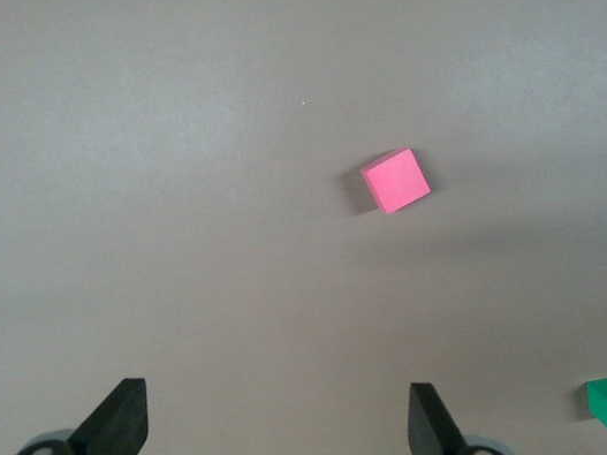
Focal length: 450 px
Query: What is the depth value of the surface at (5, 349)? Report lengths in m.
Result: 0.641 m, roughly.
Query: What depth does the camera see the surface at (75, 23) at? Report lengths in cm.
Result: It's roughly 56.3 cm from the lens.
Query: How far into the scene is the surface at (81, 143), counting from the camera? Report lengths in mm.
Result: Somewhere near 589 mm.
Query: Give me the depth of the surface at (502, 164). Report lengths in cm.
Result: Roughly 58.8 cm.
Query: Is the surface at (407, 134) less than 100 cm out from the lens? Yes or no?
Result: yes
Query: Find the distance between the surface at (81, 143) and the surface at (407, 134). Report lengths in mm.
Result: Approximately 427 mm.
